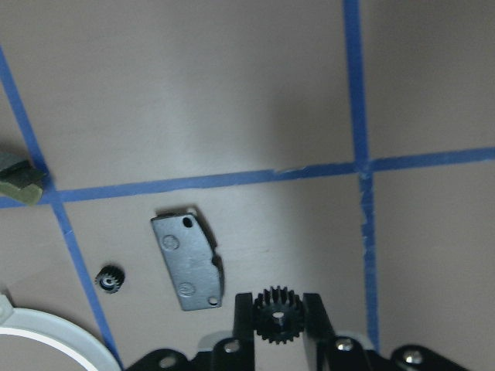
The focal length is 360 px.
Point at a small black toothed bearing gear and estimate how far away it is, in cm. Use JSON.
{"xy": [110, 277], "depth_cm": 29.8}
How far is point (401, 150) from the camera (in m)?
0.248
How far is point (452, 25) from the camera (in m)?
0.217
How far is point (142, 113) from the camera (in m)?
0.254
